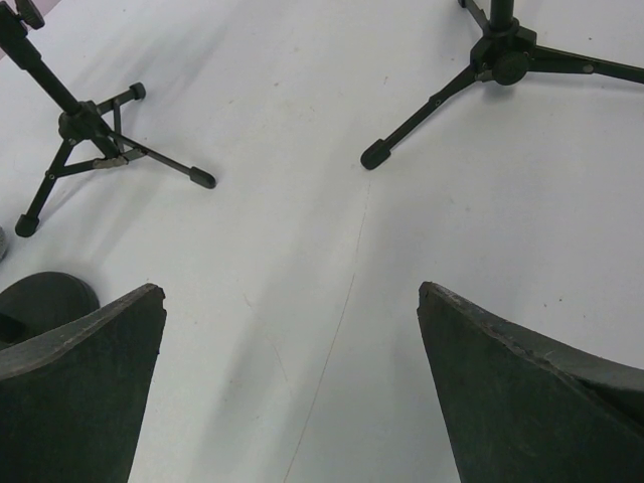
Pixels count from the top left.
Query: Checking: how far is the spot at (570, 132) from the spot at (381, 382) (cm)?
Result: 20.9 centimetres
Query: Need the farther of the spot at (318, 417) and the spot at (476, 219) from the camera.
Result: the spot at (476, 219)
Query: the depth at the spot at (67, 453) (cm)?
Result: 8.2 centimetres
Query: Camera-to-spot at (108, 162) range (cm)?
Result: 38.4 centimetres
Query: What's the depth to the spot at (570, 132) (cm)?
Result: 29.9 centimetres
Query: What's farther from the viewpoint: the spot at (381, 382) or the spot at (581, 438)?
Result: the spot at (381, 382)
